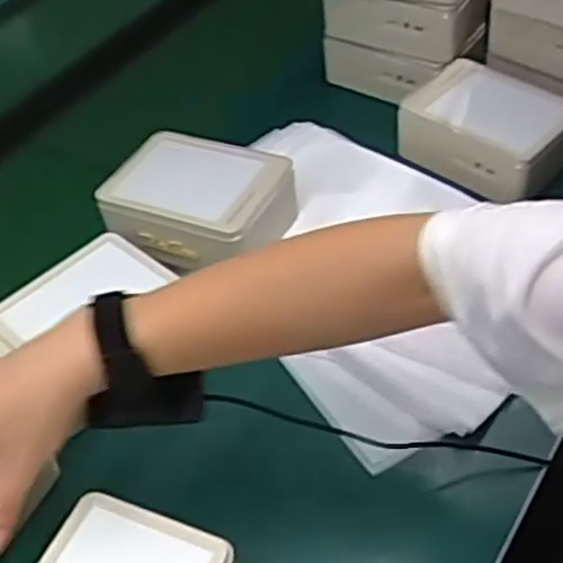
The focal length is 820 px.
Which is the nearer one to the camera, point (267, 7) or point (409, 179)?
point (409, 179)

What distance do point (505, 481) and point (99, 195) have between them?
0.39 m

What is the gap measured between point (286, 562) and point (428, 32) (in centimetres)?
48.3

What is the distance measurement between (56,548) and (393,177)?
41.4 cm

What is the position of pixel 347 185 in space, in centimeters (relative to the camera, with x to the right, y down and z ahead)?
(5.7, -8.4, 71.6)

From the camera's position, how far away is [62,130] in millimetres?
903

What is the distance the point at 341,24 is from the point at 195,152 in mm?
213

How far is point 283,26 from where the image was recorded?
975mm

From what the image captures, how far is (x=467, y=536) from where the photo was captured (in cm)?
52.8

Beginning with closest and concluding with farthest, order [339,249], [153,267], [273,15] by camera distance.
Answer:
[339,249] < [153,267] < [273,15]

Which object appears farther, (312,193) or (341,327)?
(312,193)

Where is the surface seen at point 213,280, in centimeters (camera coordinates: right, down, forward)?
(-3.7, 0.0, 45.2)

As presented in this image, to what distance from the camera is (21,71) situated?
1.09m

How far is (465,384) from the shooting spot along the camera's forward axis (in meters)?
0.58

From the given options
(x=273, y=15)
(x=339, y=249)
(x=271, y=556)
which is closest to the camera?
(x=339, y=249)

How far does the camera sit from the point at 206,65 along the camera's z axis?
949mm

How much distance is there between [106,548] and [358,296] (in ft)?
0.68

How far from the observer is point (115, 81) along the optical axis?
0.93 metres

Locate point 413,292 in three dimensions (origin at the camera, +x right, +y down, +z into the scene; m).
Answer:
(0.071, 0.006, 0.440)

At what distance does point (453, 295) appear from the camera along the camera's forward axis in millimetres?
413

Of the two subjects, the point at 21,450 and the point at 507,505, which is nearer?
the point at 21,450

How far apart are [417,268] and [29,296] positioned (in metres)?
0.31

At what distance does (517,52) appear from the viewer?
2.405 feet
